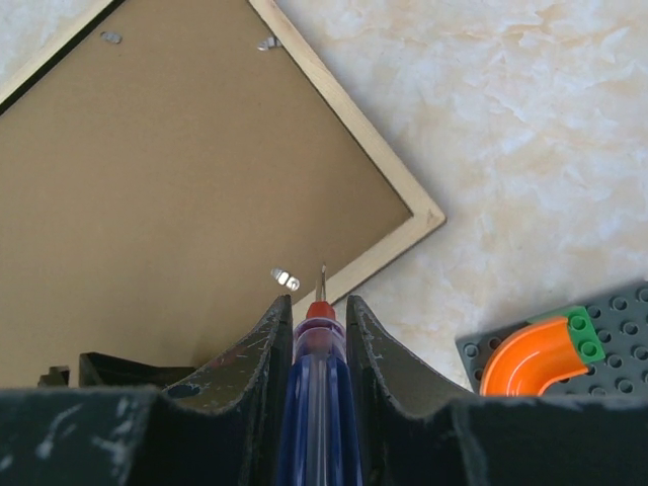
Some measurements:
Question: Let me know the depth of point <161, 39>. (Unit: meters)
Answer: 0.38m

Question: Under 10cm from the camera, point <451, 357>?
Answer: No

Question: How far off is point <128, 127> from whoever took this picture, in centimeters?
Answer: 38cm

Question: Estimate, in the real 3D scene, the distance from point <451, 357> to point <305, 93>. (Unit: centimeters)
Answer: 23cm

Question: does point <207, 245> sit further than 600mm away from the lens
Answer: No

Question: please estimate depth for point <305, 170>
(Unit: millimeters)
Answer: 334mm

